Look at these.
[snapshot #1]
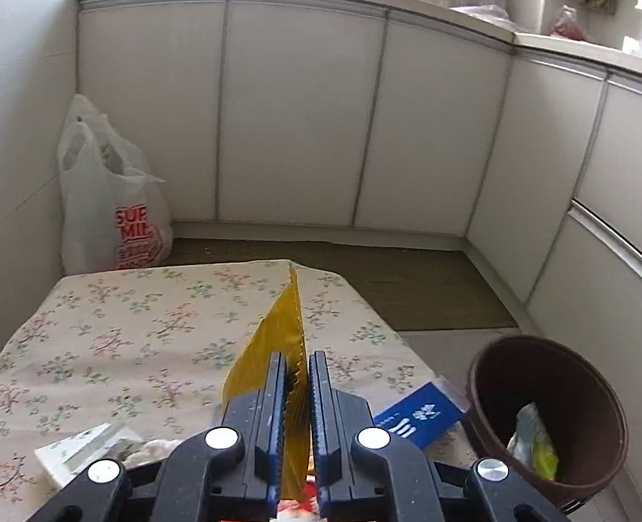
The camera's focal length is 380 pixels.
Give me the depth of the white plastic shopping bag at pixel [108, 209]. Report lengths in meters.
Roughly 0.785 metres

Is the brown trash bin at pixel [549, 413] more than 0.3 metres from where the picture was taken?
Yes

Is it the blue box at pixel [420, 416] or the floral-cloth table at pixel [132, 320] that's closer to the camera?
The blue box

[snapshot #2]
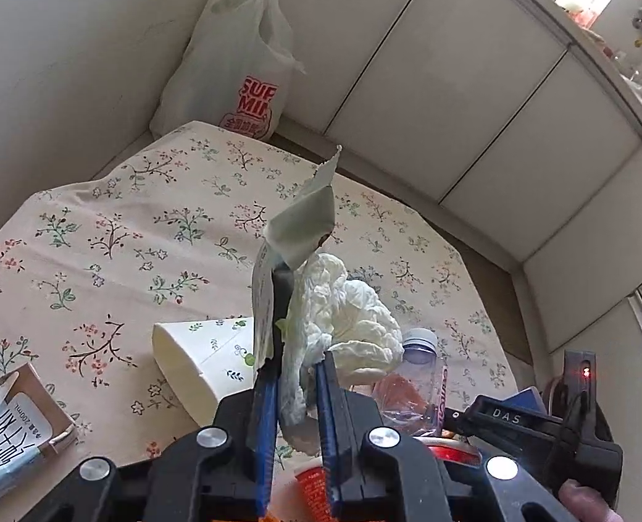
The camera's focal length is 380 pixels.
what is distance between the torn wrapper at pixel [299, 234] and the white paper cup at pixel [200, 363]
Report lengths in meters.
Roughly 0.148 metres

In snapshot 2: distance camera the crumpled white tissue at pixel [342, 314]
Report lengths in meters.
Roughly 0.137 metres

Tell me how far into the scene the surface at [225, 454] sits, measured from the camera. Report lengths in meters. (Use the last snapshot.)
Roughly 0.070 metres

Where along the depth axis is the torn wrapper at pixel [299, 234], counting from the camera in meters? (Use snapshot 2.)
Roughly 0.115 metres

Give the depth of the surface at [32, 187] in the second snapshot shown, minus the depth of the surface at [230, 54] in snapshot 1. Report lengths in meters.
-0.397 metres

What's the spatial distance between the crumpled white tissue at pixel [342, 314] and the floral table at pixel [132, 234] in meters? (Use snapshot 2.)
Roughly 0.252 metres

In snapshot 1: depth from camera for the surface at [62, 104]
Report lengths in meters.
Roughly 0.727 metres

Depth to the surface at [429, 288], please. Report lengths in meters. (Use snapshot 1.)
Roughly 1.093 metres

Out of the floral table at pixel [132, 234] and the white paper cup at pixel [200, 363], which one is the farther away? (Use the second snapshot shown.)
The floral table

